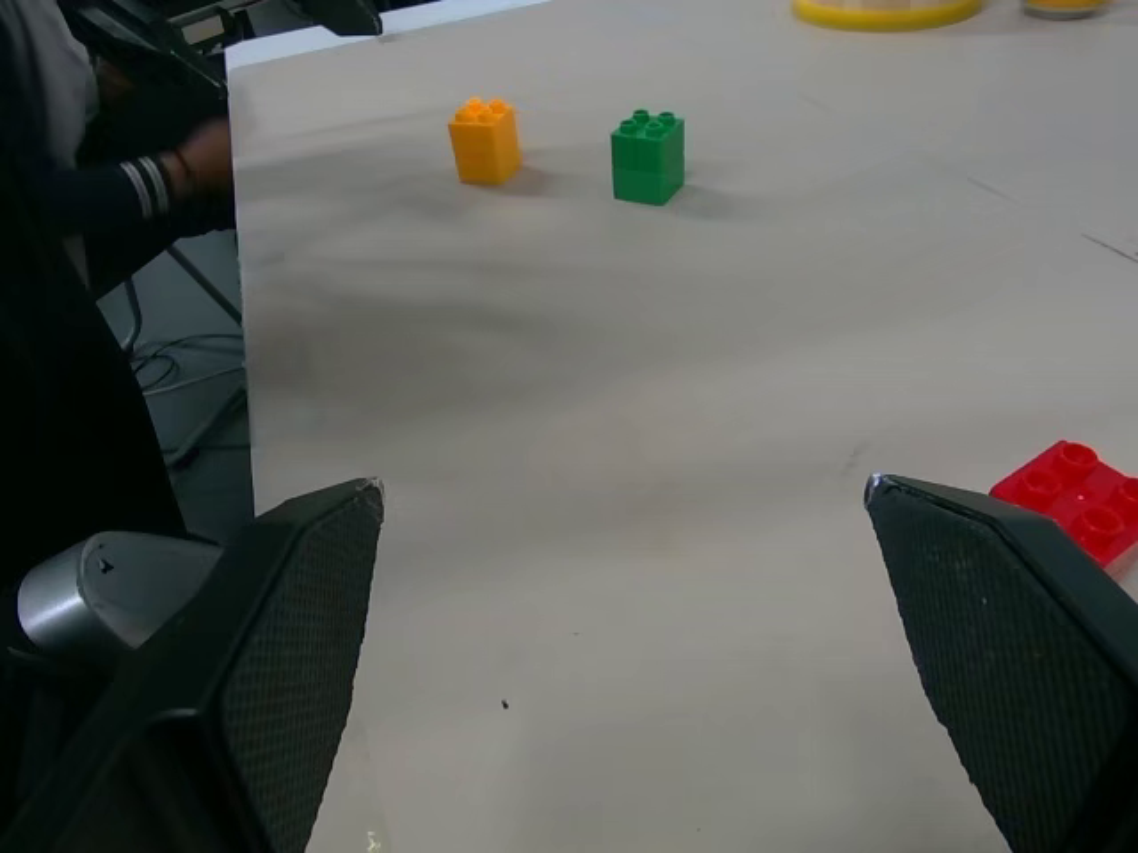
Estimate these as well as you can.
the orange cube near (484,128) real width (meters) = 0.037
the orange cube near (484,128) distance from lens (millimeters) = 388
